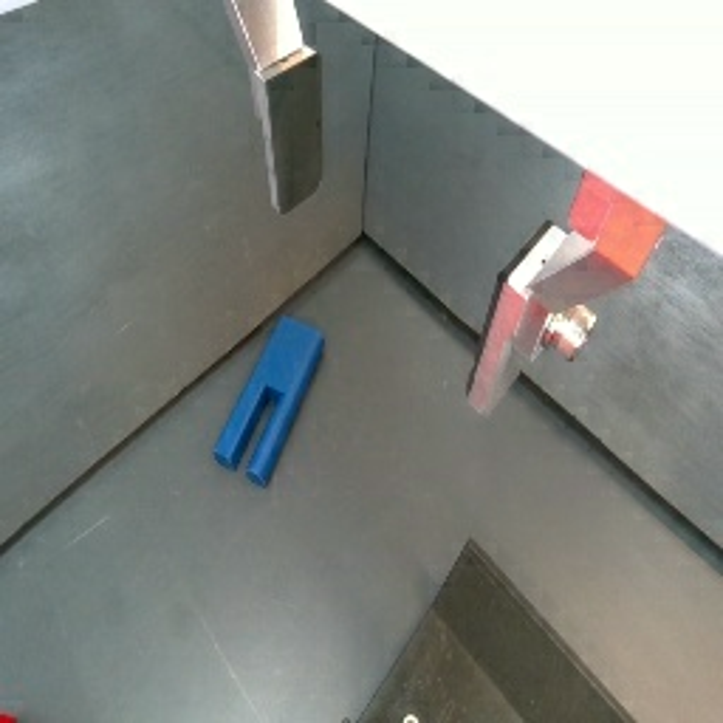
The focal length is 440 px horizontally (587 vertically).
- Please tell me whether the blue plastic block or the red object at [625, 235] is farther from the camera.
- Given the blue plastic block and the red object at [625, 235], the farther one from the lens is the blue plastic block.
